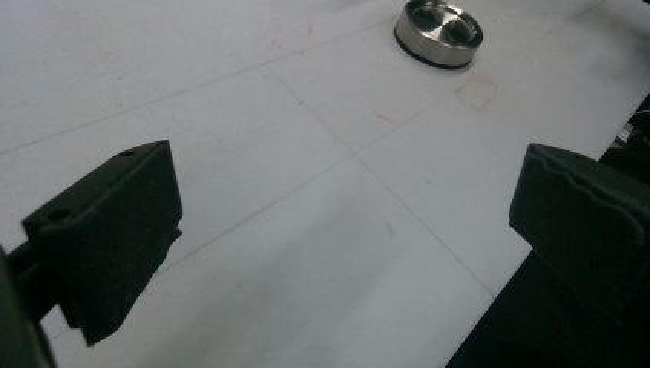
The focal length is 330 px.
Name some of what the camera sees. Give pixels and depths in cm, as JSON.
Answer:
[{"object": "lid", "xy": [439, 32], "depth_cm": 27.0}]

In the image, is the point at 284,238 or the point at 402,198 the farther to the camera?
the point at 402,198

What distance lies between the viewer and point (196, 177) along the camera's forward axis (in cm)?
17.0

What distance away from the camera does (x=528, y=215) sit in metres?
0.079

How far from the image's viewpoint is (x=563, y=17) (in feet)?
1.252

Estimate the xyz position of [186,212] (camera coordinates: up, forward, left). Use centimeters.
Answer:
(-1.3, 15.8, 6.6)

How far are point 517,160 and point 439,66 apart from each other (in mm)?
99

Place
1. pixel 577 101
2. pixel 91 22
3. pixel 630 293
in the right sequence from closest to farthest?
pixel 630 293 < pixel 91 22 < pixel 577 101

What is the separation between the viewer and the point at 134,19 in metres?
0.226

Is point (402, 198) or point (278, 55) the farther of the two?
point (278, 55)

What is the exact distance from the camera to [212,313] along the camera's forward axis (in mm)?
137

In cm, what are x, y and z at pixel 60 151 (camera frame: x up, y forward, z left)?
(1.6, 16.2, 13.0)

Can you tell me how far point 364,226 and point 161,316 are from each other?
0.101m

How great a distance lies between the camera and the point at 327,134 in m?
0.206

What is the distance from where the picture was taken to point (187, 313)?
13.5cm

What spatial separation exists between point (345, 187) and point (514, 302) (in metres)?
0.105

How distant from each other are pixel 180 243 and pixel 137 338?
0.133ft

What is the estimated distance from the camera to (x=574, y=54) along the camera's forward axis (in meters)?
0.338
